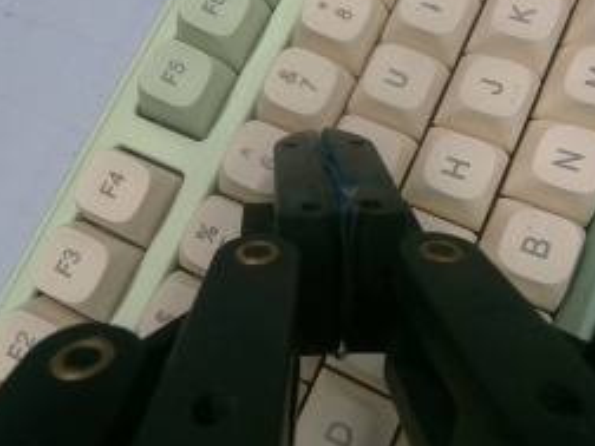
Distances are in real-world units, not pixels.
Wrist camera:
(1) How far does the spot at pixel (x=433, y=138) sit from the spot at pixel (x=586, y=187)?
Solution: The vector from the spot at pixel (x=586, y=187) to the spot at pixel (x=433, y=138) has a length of 31 mm.
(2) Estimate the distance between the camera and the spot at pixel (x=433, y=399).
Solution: From where the picture was taken, the spot at pixel (x=433, y=399) is about 75 mm away.
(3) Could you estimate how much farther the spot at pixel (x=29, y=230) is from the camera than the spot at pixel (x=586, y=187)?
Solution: The depth offset of the spot at pixel (x=29, y=230) relative to the spot at pixel (x=586, y=187) is 60 mm.
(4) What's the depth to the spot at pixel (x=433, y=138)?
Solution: The estimated depth of the spot at pixel (x=433, y=138) from the camera is 108 mm.
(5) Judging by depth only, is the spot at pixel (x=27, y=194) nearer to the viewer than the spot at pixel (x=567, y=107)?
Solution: nope
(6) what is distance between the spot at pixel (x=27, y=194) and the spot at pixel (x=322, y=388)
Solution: The 3D distance between the spot at pixel (x=27, y=194) and the spot at pixel (x=322, y=388) comes to 117 mm.
